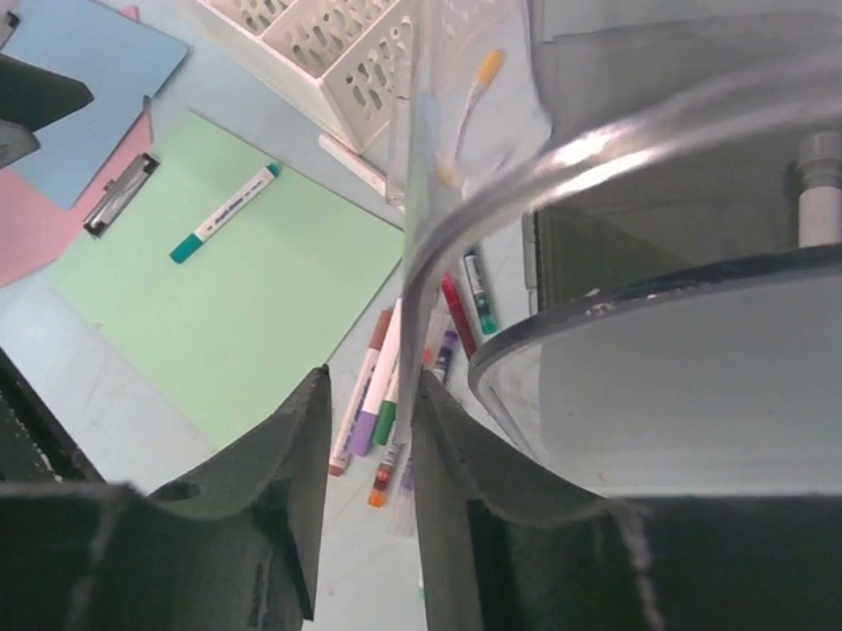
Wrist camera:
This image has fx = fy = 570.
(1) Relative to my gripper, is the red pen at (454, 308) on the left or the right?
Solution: right
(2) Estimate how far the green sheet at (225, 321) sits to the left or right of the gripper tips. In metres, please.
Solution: left: 0.122
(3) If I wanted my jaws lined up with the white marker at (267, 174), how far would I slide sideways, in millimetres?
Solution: left: 93
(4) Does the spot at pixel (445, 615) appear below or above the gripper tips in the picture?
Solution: Below.
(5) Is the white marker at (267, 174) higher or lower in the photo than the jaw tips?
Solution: Higher.
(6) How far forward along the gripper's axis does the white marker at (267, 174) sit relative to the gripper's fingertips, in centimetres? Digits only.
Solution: 33.0
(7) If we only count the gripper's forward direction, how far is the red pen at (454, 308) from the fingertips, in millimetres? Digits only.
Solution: 177
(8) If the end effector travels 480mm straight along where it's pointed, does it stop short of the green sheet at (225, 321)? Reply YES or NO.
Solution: NO.
